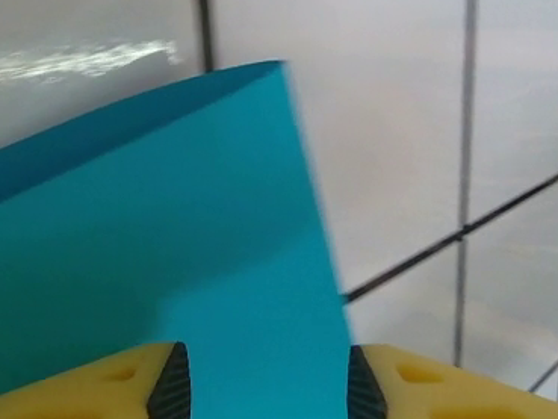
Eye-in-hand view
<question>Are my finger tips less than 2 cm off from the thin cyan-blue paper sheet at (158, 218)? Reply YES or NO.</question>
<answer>NO</answer>
